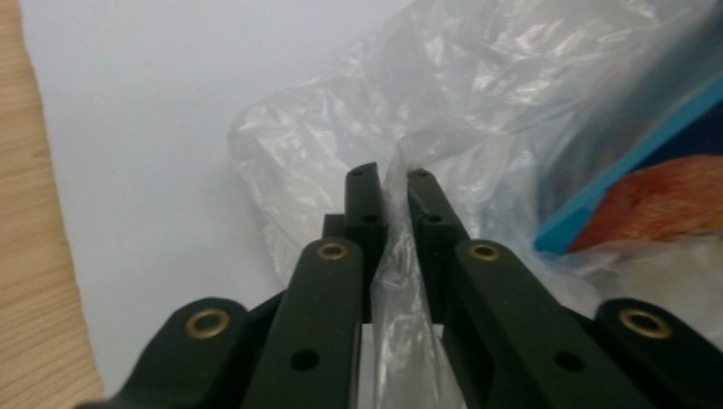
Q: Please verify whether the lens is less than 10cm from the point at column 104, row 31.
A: nope
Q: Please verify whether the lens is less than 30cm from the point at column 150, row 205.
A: yep
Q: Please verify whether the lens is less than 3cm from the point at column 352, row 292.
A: nope
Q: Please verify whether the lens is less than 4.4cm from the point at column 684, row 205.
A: nope
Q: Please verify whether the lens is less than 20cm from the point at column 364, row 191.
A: yep
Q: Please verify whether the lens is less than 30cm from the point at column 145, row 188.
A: yep
